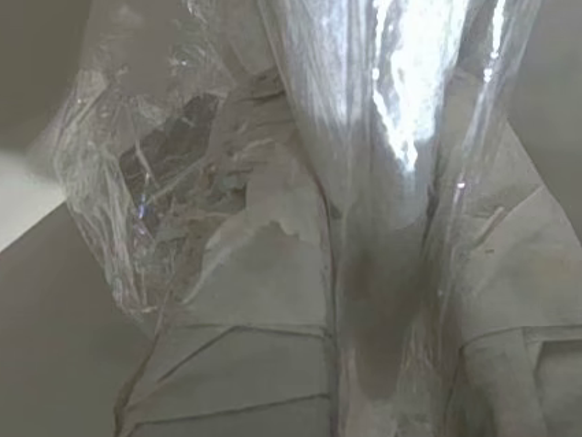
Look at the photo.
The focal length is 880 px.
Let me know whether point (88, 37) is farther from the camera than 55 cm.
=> No
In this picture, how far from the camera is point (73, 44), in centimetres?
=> 25.1 cm
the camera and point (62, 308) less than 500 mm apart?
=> Yes
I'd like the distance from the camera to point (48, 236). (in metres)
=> 0.303 m
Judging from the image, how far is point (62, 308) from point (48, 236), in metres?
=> 0.025 m
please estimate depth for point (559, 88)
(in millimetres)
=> 238 mm
